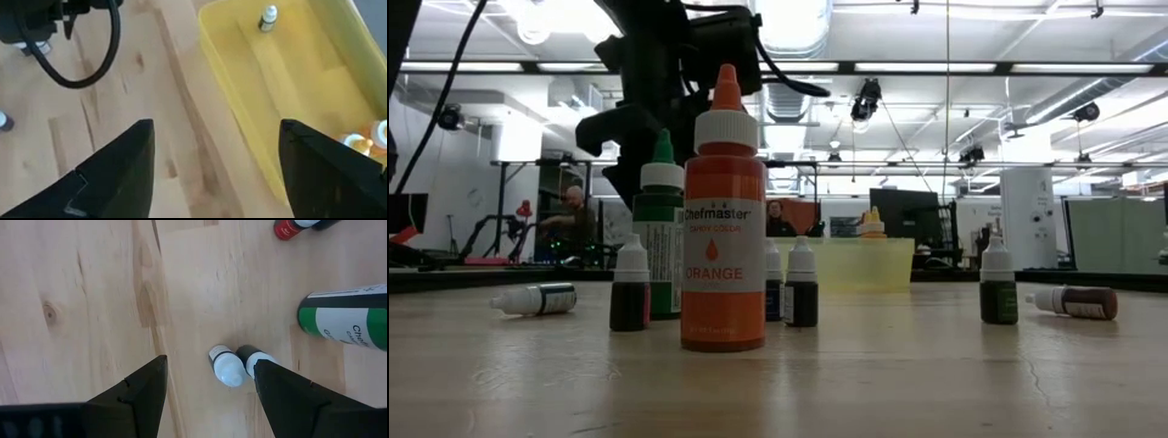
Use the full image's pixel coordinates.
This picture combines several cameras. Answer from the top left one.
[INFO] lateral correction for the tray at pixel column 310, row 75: Right: 15.0 cm.
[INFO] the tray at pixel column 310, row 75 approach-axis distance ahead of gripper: 38.2 cm.
